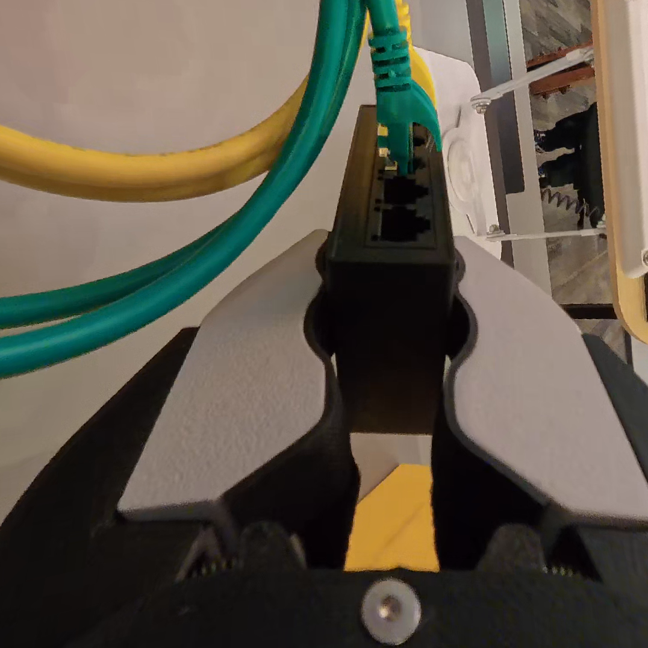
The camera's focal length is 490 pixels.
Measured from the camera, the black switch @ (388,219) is 10 centimeters away.
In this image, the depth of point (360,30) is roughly 9 centimeters.
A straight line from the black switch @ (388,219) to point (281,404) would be 5 centimeters long.
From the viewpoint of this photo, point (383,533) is 31 centimeters away.
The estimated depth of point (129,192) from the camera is 10 centimeters.
